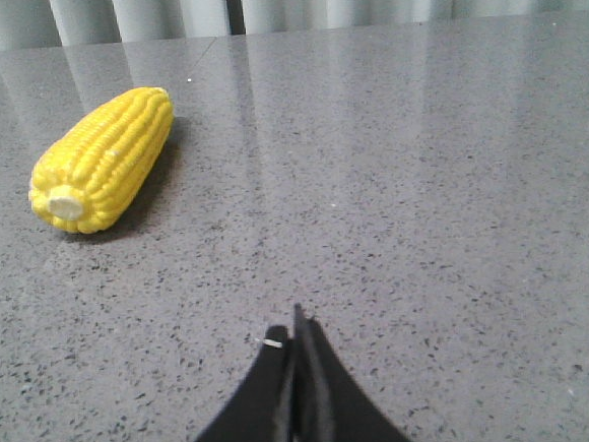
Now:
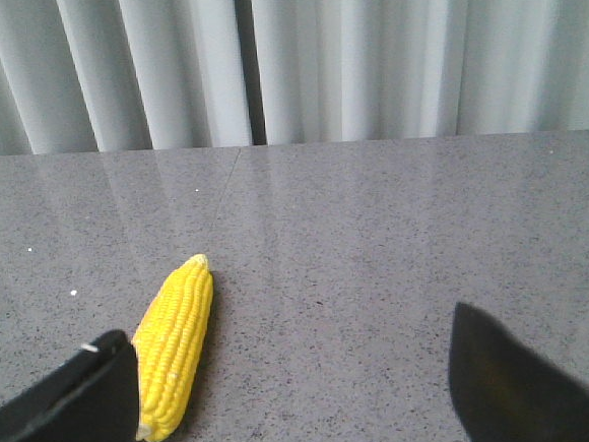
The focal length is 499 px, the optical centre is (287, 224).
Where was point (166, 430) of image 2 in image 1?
[102, 212]
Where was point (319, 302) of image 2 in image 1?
[296, 133]
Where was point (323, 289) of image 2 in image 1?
[301, 123]
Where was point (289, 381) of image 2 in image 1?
[258, 188]
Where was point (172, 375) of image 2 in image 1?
[110, 153]
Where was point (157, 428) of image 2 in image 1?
[92, 210]
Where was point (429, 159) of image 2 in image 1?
[421, 34]
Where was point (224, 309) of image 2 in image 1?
[187, 142]
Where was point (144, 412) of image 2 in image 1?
[73, 184]
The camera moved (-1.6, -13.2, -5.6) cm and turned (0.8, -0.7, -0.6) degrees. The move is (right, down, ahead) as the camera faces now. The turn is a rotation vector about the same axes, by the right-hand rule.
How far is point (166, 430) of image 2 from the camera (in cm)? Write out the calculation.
In image 1: (102, 212)
Lens distortion: small
With the camera's turn undone = (102, 212) rotated by (-0.8, 0.7, 0.6) degrees = (109, 217)
Disparity in y = 217 - 430 = -213 px
Pixels from centre = 217 - 224 = -7 px
Depth = (focal length * move down - pixels from centre * move ahead) / disparity = (499 * (-13.2) - (-7) * (-5.6)) / (-213) = (-6586.8 - 39.2) / (-213) = -6626 / (-213) = 31.1 cm
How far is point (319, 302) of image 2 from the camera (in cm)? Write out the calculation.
In image 1: (296, 133)
Lens distortion: small
With the camera's turn undone = (296, 133) rotated by (-0.8, 0.7, 0.6) degrees = (303, 140)
Disparity in y = 140 - 302 = -162 px
Pixels from centre = 140 - 224 = -84 px
Depth = (focal length * move down - pixels from centre * move ahead) / disparity = (499 * (-13.2) - (-84) * (-5.6)) / (-162) = (-6586.8 - 470.4) / (-162) = -7057.2 / (-162) = 43.6 cm
